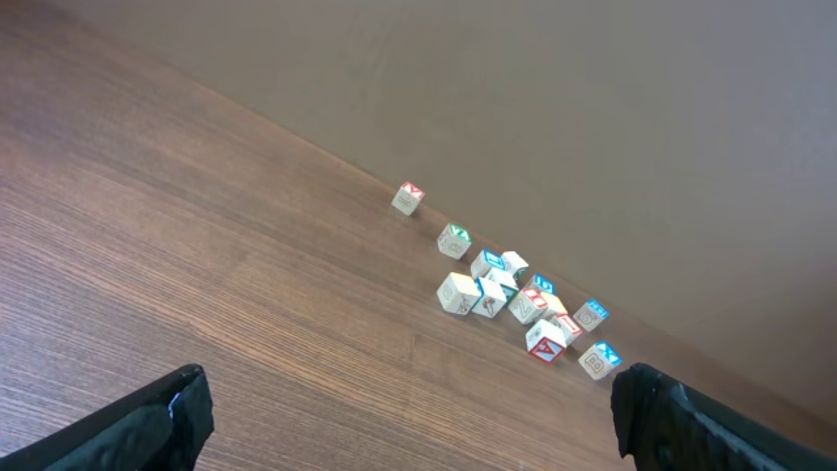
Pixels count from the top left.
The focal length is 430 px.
Query: Which way in the frame, right or left, does the cream cube at (544, 335) need to be nudged to align with the gripper?
Result: left
Query: In camera terms, the target is the white animal cube at (458, 293): what left/right, up/down and forward/back move should the cream cube at (544, 335) make to get there?
Result: left 9.3 cm, then up 4.6 cm, then back 1.2 cm
